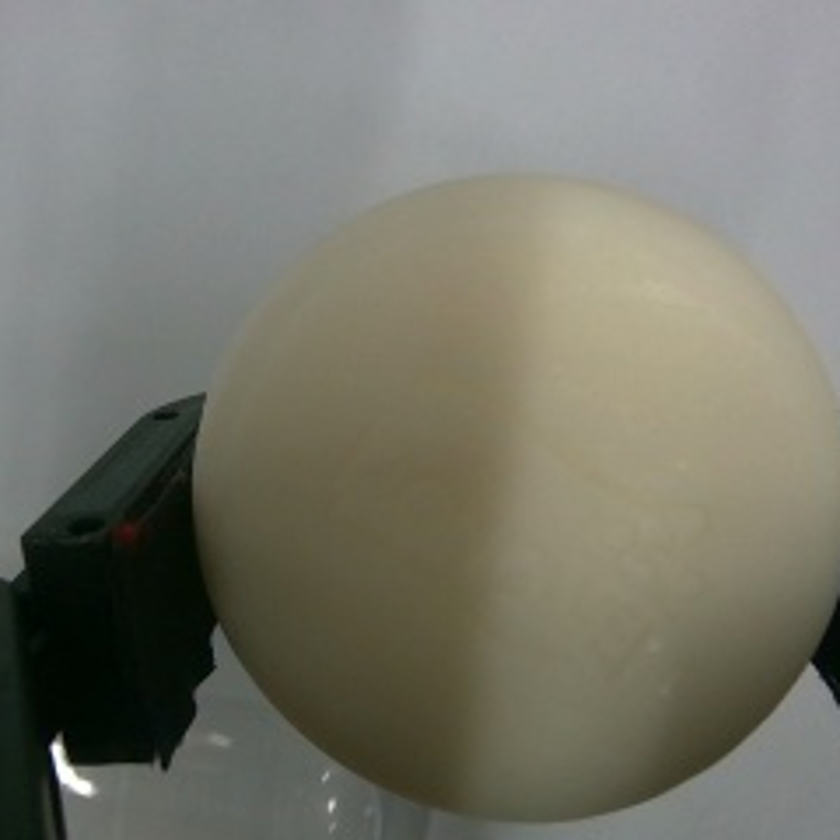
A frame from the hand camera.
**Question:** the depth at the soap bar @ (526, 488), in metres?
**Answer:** 0.06 metres.

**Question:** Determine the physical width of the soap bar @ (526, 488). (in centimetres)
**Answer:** 6 centimetres.

